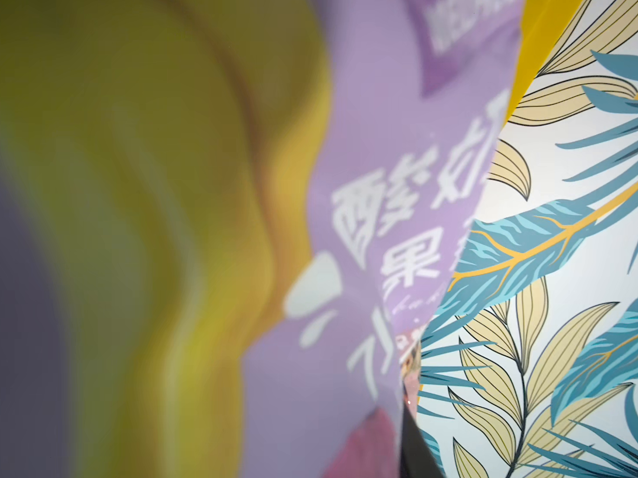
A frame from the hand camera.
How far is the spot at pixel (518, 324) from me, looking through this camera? around 55.2 cm
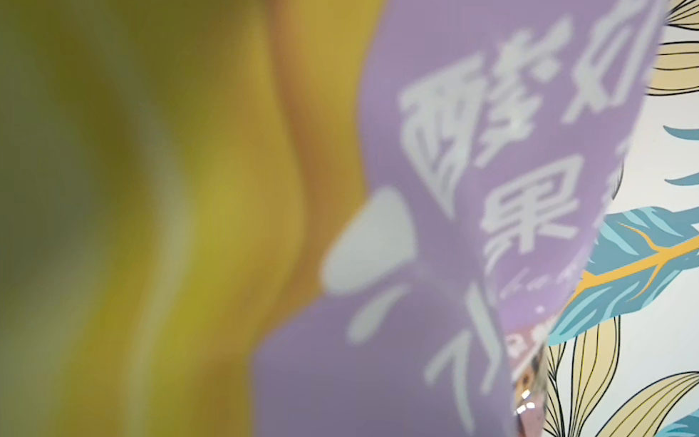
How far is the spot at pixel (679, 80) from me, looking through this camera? around 48.0 cm
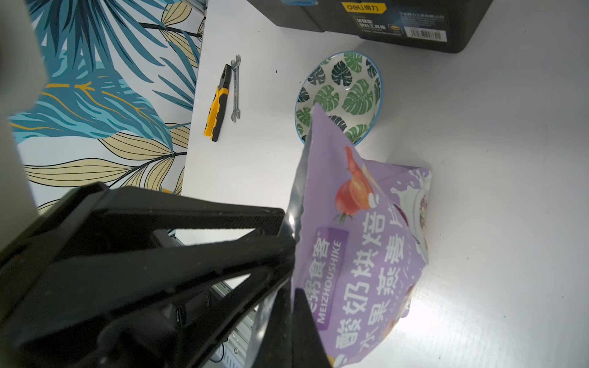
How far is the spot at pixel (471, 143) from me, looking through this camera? around 21.8 cm
